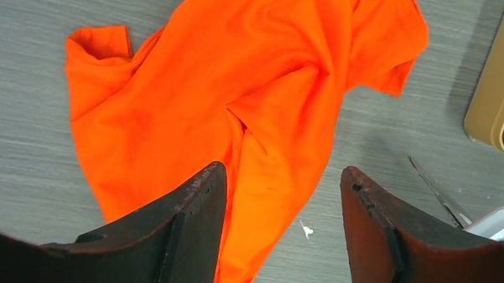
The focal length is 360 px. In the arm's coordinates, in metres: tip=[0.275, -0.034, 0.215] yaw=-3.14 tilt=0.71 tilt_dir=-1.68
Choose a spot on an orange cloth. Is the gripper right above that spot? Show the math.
Orange cloth: at (230, 87)
Spot straight below the gripper: (268, 120)
Offset right in the image ~ -0.032 m
Offset up in the image ~ 0.024 m
Image right, in the arm's axes = (cos(yaw), sin(yaw)) = (cos(-3.14), sin(-3.14)) = (-1.000, -0.002)
Image up, in the arm's axes = (-sin(yaw), cos(yaw)) = (0.002, -1.000)
Move = offset right * image right + offset up * image up = -0.032 * (-1.000, -0.002) + 0.024 * (0.002, -1.000) = (0.032, -0.024) m
Goal = tip + move = (0.275, -0.034) + (0.032, -0.024) = (0.307, -0.058) m
Distance to move = sqrt(0.032**2 + (-0.024)**2) = 0.040 m
Lined up (within 0.02 m)? 0.040 >= 0.02, so no
